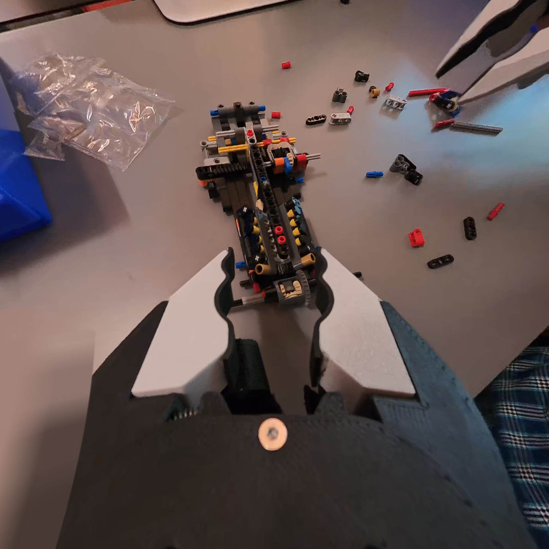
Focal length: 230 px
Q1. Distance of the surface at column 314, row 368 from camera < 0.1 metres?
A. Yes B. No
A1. A. Yes

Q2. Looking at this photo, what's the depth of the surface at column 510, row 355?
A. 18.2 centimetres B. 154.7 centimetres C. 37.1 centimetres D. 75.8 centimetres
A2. A. 18.2 centimetres

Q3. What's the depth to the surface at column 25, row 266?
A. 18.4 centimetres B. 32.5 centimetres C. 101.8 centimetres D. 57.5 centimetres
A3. A. 18.4 centimetres

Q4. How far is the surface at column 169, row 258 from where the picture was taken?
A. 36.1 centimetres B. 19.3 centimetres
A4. B. 19.3 centimetres

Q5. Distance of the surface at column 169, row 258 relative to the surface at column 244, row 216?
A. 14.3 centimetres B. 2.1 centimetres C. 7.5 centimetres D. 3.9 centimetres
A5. C. 7.5 centimetres

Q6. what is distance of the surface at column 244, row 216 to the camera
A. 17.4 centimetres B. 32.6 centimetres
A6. A. 17.4 centimetres

